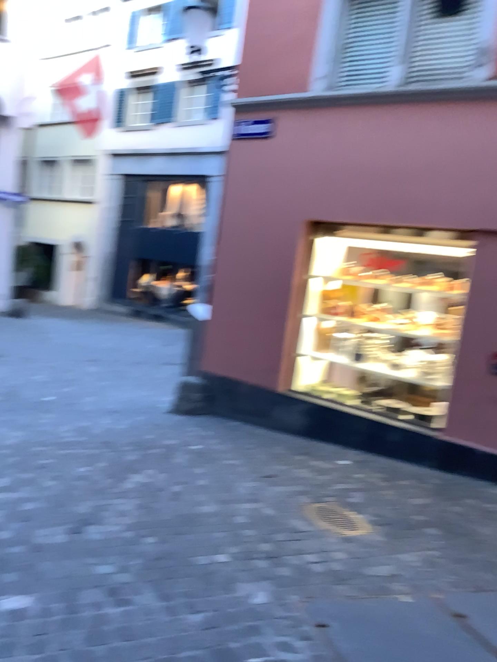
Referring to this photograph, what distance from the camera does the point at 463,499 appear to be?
166 inches

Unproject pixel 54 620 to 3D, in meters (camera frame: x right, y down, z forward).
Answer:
(-0.75, 1.15, 2.16)

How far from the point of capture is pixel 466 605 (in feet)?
8.56

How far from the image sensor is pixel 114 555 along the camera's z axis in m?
2.72

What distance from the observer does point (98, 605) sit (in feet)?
7.49

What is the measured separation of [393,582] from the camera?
277 centimetres

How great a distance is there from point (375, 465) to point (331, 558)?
2075mm

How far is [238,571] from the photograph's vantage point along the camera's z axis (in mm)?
2695

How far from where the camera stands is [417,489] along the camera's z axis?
4.34 meters

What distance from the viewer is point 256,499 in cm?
374

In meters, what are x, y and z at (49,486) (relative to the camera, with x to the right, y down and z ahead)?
(-1.29, 1.05, 3.61)

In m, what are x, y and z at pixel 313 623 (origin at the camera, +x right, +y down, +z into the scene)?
(0.27, 1.26, 2.33)

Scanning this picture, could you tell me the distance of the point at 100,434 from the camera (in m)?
4.95

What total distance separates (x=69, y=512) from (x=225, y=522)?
2.96ft
